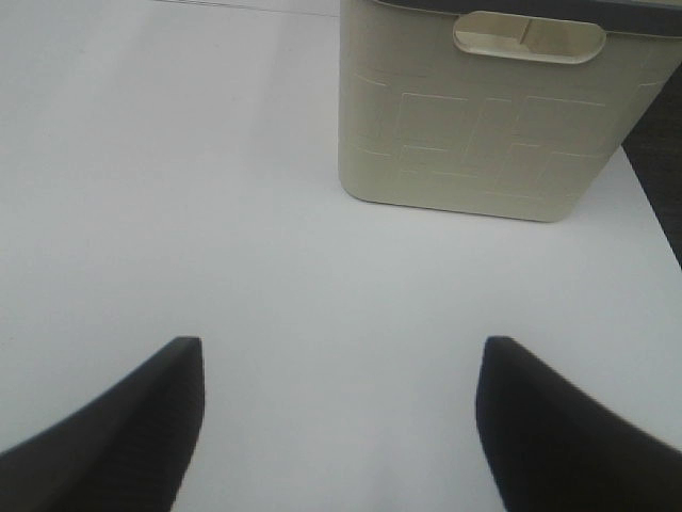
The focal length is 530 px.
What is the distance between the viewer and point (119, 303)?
1.307 ft

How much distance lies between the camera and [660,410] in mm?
376

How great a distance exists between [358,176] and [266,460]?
9.09 inches

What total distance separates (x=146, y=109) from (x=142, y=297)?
221 millimetres

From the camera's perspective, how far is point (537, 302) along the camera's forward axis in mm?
425

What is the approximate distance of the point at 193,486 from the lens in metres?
0.329

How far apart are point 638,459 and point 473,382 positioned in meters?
0.321

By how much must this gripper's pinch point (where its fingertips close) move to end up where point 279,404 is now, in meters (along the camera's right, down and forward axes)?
(-0.042, 0.082, 0.241)

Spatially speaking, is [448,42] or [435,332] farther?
[435,332]

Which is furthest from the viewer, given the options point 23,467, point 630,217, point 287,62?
point 287,62

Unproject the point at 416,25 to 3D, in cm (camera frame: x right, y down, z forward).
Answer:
(4.5, -12.7, 32.1)

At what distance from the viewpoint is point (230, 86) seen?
566 mm

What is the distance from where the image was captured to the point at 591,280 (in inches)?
17.39

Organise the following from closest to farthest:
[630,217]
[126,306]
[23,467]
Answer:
[23,467], [126,306], [630,217]

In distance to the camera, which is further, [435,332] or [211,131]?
[211,131]

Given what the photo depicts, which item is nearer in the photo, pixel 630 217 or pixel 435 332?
pixel 435 332

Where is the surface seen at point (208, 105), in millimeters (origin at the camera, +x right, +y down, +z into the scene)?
(-135, -135, 545)

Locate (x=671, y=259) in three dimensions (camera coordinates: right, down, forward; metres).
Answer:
(0.282, 0.019, 0.460)

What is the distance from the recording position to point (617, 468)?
7.0 cm

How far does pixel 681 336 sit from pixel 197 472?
0.365 meters

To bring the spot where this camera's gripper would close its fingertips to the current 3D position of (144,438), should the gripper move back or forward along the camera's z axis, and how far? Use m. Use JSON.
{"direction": "back", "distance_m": 0.033}

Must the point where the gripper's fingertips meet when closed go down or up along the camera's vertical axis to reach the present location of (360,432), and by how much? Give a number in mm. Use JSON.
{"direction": "down", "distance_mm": 97}

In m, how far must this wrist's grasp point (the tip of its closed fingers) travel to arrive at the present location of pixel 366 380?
0.265

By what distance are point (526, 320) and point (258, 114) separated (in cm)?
32.2

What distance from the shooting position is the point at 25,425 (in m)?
0.341

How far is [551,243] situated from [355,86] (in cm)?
22.3

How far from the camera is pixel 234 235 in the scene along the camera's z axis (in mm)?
446
